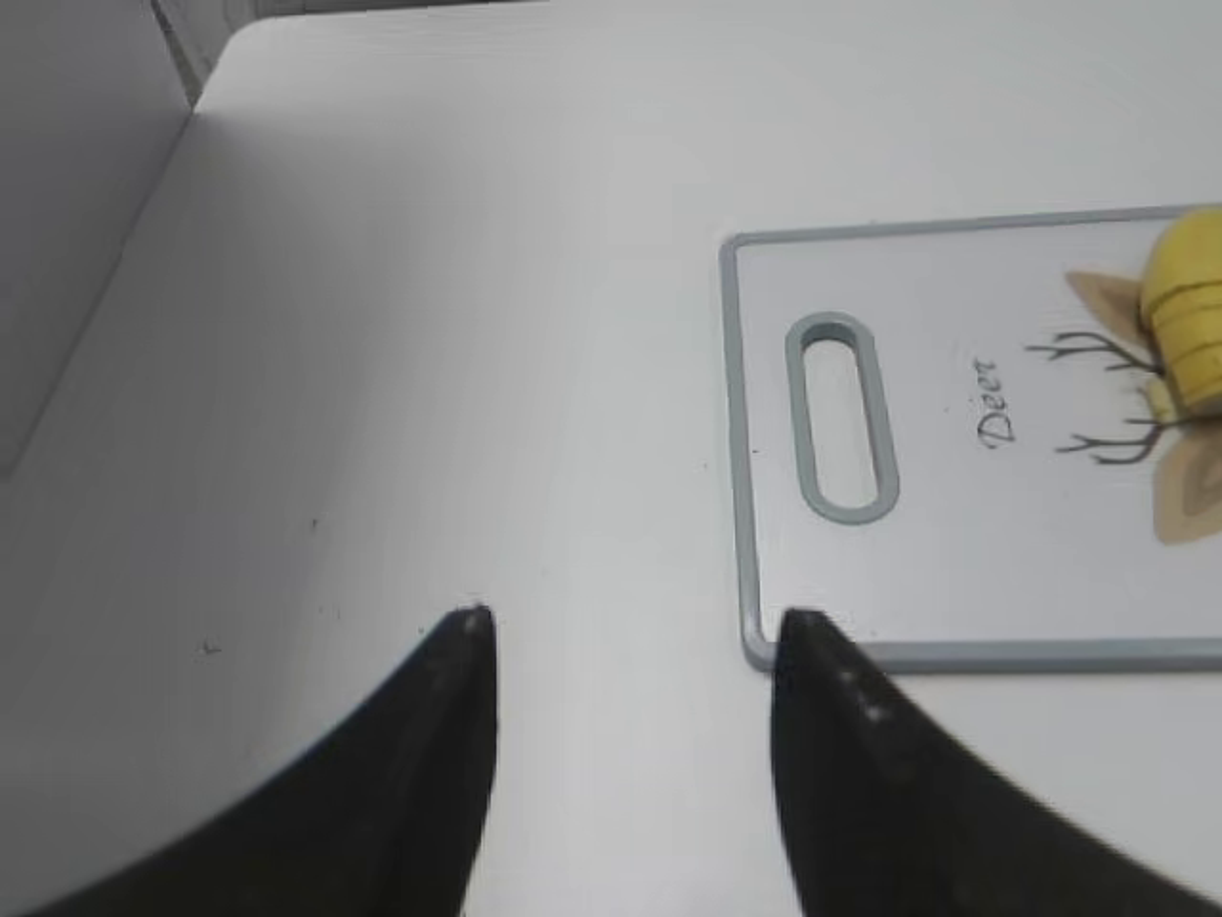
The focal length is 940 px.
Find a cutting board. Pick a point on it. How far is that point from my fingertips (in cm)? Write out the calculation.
Where the fingertips would meet: pixel (632, 704), depth ≈ 12.0 cm
Cutting board: pixel (999, 549), depth ≈ 36.2 cm
Ahead = object depth - fingertip depth = 36.2 - 12.0 = 24.2 cm
Right of the fingertips ≈ 14.6 cm
Down from the fingertips ≈ 1.2 cm
Distance = √(ahead² + right² + down²) = √(24.2² + 14.6² + 1.2²) = 28.3 cm
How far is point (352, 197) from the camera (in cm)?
52.9
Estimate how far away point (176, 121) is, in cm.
57.3
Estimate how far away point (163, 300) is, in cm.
49.4
